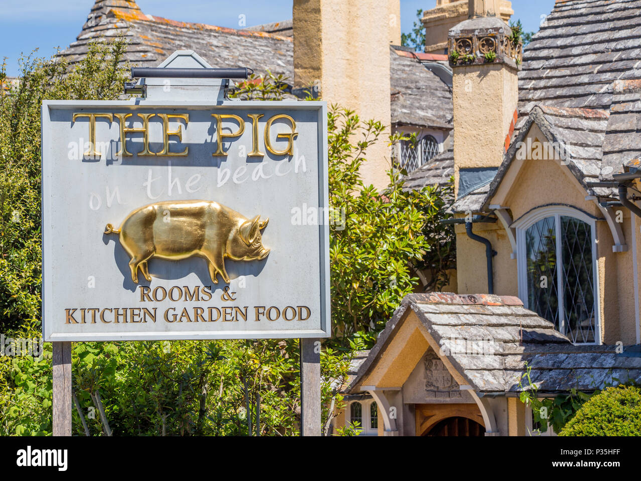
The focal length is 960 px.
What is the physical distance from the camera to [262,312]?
335 inches

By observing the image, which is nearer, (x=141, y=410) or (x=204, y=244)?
(x=204, y=244)

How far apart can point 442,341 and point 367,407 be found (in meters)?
3.57

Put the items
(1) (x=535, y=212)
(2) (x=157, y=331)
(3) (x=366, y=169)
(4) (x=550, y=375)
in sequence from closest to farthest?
1. (2) (x=157, y=331)
2. (4) (x=550, y=375)
3. (1) (x=535, y=212)
4. (3) (x=366, y=169)

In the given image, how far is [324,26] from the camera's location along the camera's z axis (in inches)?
637

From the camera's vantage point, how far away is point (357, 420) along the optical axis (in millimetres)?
15025

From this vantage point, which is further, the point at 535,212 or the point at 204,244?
the point at 535,212

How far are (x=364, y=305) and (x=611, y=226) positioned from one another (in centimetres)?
378

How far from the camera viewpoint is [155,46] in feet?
64.0

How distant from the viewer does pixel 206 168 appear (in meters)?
8.67

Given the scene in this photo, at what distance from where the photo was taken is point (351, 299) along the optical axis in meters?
14.1

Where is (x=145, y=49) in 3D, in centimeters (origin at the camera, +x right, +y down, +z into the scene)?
(-347, -378, 1902)

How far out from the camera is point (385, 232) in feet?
46.1

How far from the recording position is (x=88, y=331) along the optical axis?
27.5 feet

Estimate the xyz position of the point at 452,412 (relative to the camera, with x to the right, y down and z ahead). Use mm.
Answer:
(1754, 2284, 12785)

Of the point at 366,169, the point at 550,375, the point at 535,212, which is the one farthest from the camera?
the point at 366,169

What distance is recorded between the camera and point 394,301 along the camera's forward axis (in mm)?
13862

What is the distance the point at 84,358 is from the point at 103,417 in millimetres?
766

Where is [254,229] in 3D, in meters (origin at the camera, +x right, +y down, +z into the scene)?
(-0.58, -0.10, 8.55)

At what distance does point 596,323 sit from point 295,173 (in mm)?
5540

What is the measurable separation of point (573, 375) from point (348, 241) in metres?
4.25

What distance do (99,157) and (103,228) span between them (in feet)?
2.06

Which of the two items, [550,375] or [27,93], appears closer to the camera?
[550,375]
